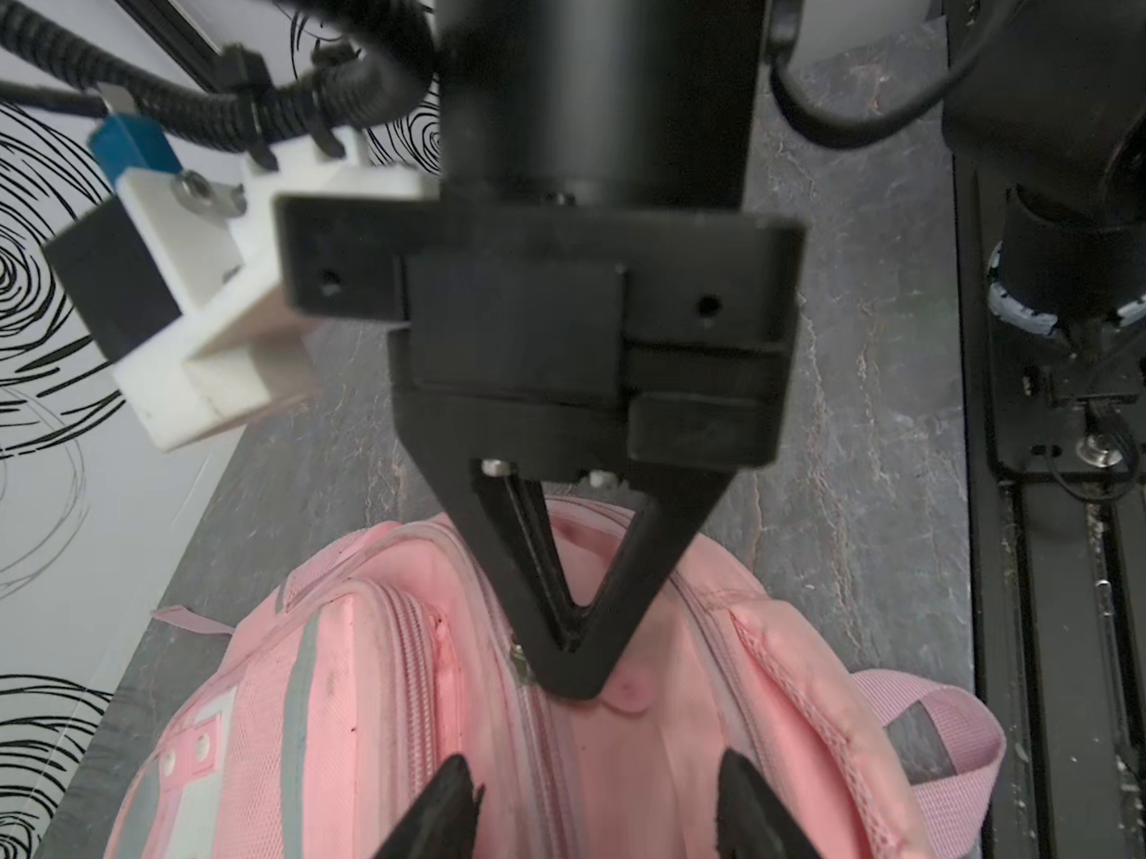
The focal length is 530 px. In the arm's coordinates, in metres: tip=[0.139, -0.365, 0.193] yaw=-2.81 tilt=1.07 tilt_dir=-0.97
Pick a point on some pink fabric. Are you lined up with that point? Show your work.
Pink fabric: pixel (954, 799)
Spot straight below the gripper: (684, 791)
Error right in the image ≈ 0.067 m
Error up in the image ≈ -0.001 m
Image right, in the arm's axes = (cos(yaw), sin(yaw)) = (cos(-2.81), sin(-2.81)) = (-0.946, -0.326)
Image up, in the arm's axes = (-sin(yaw), cos(yaw)) = (0.326, -0.946)
Move = error right × image right + error up × image up = 0.067 × (-0.946, -0.326) + (-0.001) × (0.326, -0.946) = (-0.064, -0.021) m
Goal = tip + move = (0.139, -0.365) + (-0.064, -0.021) = (0.075, -0.386) m
Distance to move = √((-0.064)² + (-0.021)²) = 0.067 m
Lined up (within 0.02 m)? 0.067 ≥ 0.02, so no
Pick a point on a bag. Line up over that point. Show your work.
Bag: pixel (372, 677)
Spot straight below the gripper: (684, 791)
Error right in the image ≈ -0.075 m
Error up in the image ≈ 0.027 m
Image right, in the arm's axes = (cos(yaw), sin(yaw)) = (cos(-2.81), sin(-2.81)) = (-0.946, -0.326)
Image up, in the arm's axes = (-sin(yaw), cos(yaw)) = (0.326, -0.946)
Move = error right × image right + error up × image up = -0.075 × (-0.946, -0.326) + 0.027 × (0.326, -0.946) = (0.080, -0.001) m
Goal = tip + move = (0.139, -0.365) + (0.080, -0.001) = (0.219, -0.366) m
Distance to move = √(0.080² + (-0.001)²) = 0.080 m
Lined up before the move (within 0.02 m)? 0.080 ≥ 0.02, so no
